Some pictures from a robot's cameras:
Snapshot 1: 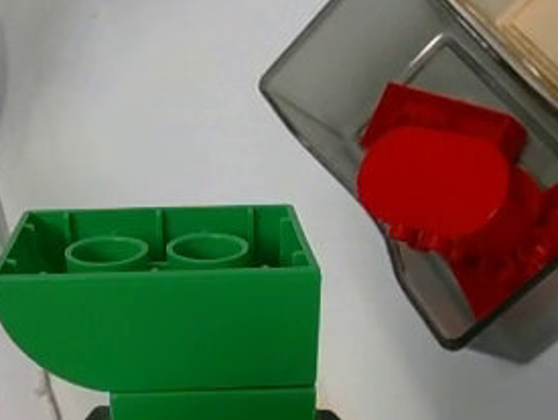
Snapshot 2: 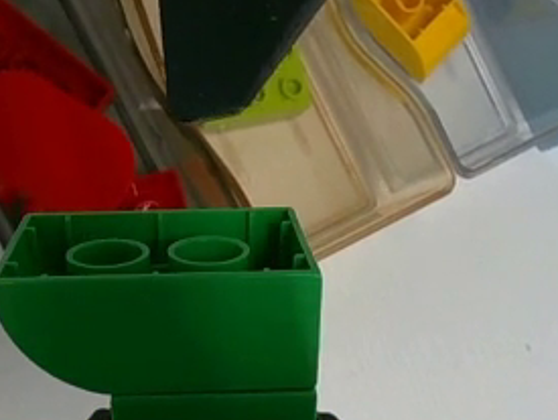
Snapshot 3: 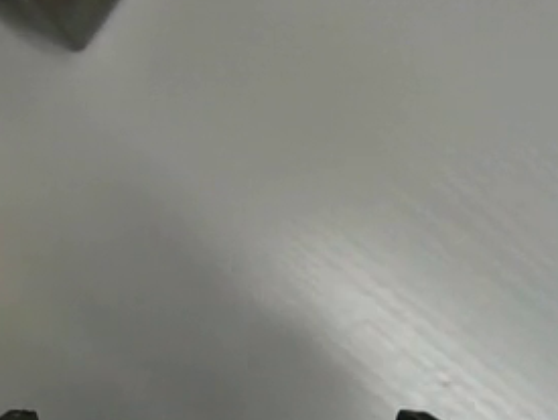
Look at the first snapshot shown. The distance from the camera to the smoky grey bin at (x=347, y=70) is 0.383 m.
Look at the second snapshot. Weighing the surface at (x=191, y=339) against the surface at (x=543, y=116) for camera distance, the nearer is the surface at (x=191, y=339).
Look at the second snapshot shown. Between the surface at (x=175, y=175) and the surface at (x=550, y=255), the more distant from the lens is the surface at (x=550, y=255).
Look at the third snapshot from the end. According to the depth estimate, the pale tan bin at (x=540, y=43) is 0.364 m from the camera.
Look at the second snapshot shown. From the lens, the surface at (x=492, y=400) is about 0.372 m away.
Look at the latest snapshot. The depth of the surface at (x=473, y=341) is 0.283 m.
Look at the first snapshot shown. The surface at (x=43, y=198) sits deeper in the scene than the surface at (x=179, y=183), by 0.084 m.
